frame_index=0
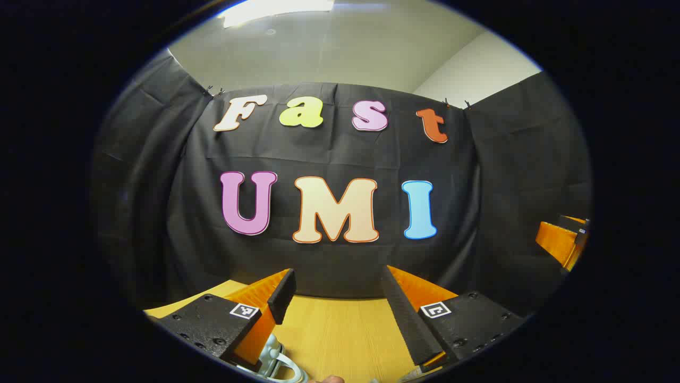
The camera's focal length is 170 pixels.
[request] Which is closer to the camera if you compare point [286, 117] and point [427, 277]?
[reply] point [427, 277]
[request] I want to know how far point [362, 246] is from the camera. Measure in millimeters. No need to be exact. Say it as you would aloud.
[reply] six hundred fifty-two millimetres
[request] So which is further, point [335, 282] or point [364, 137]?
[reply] point [364, 137]
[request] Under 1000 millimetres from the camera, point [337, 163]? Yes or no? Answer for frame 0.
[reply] yes
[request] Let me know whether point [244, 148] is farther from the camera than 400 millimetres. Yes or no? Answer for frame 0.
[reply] yes
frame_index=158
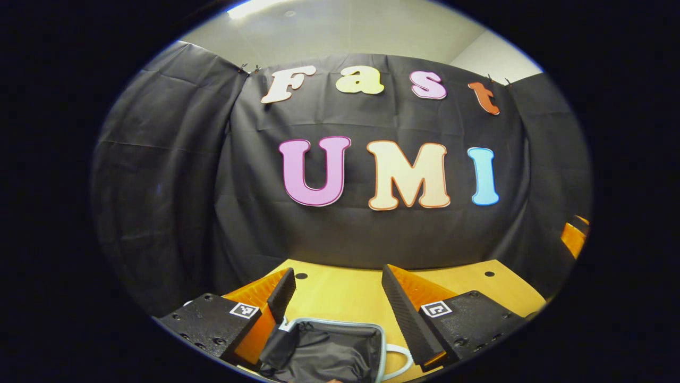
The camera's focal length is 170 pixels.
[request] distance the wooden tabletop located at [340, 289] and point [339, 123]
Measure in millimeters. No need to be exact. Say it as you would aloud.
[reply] seven hundred twenty-four millimetres
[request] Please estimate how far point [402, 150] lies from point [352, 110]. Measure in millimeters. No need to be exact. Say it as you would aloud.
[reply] two hundred seventy-one millimetres
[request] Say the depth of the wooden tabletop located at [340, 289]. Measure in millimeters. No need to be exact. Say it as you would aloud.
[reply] five hundred twenty-nine millimetres
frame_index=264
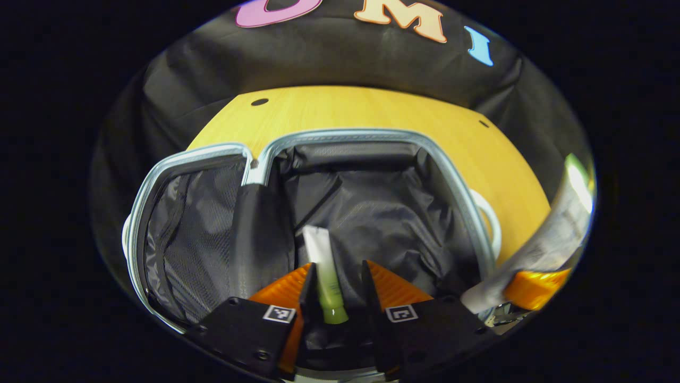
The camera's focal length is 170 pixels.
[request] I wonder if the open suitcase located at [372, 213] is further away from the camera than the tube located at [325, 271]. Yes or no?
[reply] yes
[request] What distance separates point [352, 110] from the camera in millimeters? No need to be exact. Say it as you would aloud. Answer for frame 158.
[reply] six hundred twenty millimetres
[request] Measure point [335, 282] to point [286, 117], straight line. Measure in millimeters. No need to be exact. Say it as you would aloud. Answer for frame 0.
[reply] nine hundred fourteen millimetres
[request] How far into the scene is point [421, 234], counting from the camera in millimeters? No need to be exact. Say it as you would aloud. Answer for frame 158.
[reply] six hundred one millimetres
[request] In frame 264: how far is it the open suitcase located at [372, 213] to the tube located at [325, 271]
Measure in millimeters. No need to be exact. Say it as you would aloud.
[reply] one hundred five millimetres
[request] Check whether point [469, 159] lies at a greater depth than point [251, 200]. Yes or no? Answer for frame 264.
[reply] yes
